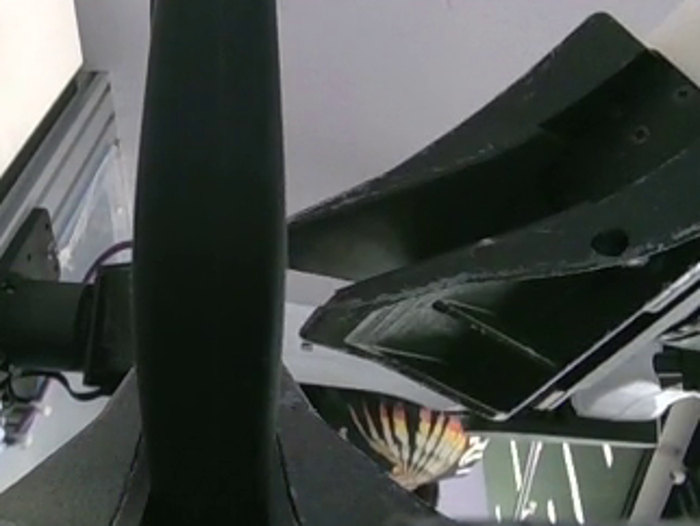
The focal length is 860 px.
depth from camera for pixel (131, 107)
It's about 802 mm away.
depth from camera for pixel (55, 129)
It's about 660 mm away.
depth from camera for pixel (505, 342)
It's about 247 mm away.
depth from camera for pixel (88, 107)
It's about 729 mm away.
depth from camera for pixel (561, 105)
It's about 253 mm away.
